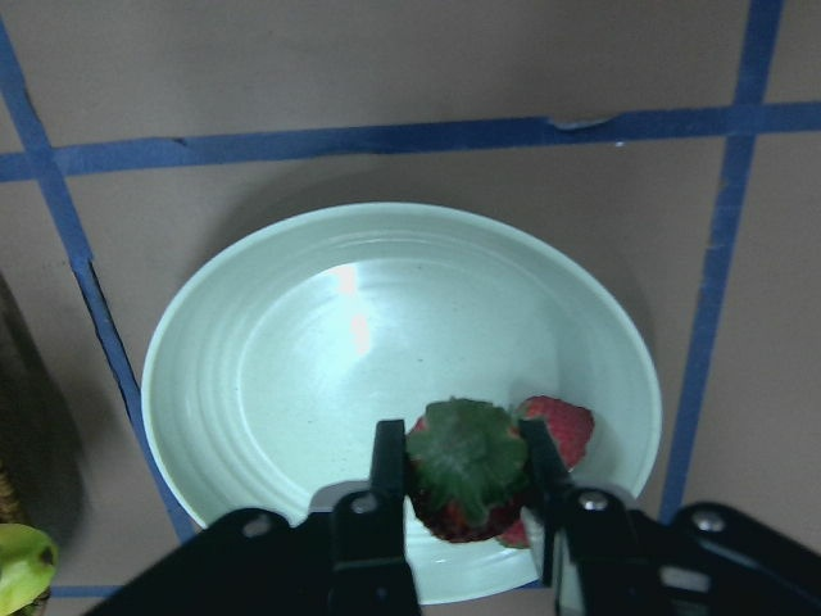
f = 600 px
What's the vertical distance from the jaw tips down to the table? 82 mm
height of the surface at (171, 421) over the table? 20 mm
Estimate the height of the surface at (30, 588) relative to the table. 65 mm
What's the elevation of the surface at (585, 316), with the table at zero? 17 mm
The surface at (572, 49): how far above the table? 0 mm
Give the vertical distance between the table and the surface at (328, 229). 19 mm
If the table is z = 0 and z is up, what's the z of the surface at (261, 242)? 24 mm
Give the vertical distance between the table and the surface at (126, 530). 0 mm
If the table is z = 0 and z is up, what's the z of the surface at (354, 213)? 25 mm
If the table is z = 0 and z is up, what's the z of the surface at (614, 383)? 17 mm
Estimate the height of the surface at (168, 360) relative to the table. 21 mm
